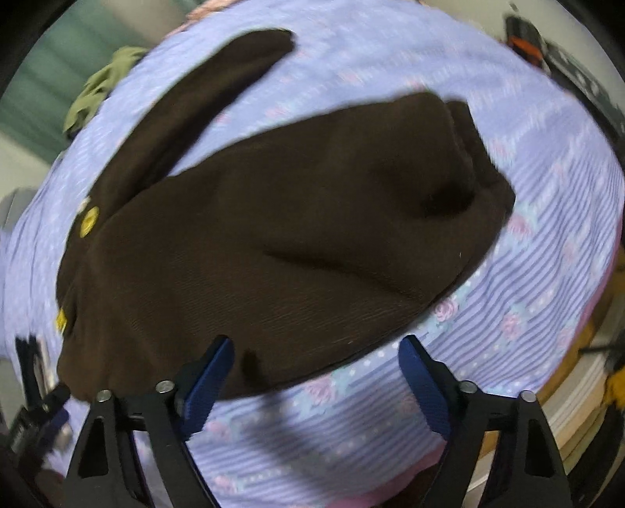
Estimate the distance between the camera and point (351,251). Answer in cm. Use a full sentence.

Point (351,251) has a depth from the camera of 11.7 cm.

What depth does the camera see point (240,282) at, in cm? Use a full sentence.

In camera coordinates, point (240,282) has a depth of 13.6 cm.

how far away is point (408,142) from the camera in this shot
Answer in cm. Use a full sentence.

From the viewpoint of this photo, point (408,142) is 10.3 cm away.

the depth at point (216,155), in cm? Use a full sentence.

The camera depth at point (216,155) is 15.7 cm.

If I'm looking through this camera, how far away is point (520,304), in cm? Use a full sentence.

Seen from the camera, point (520,304) lies at a depth of 11.6 cm.

